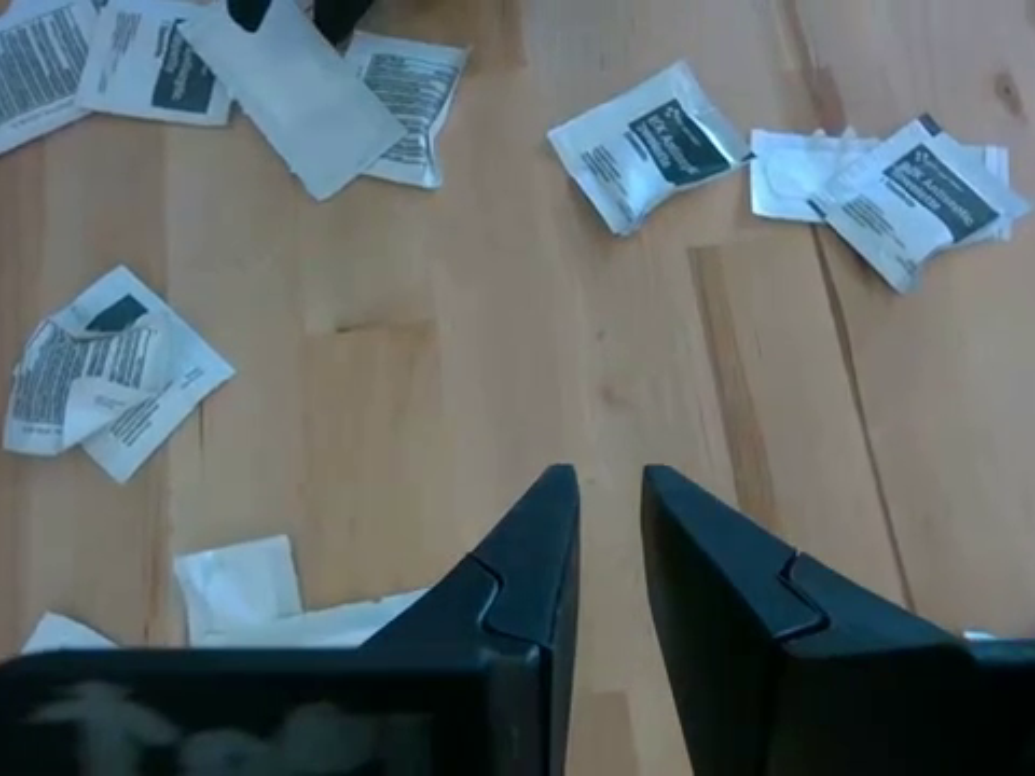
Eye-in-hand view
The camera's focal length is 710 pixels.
**Is the barcode packet located at (654,143) too wide to fit between the fingers when they open to 100 mm?**
no

**Taking the barcode packet located at (654,143) as reference, does the plain white packet located at (328,126) lie to the right or left of it in the picture?**
left

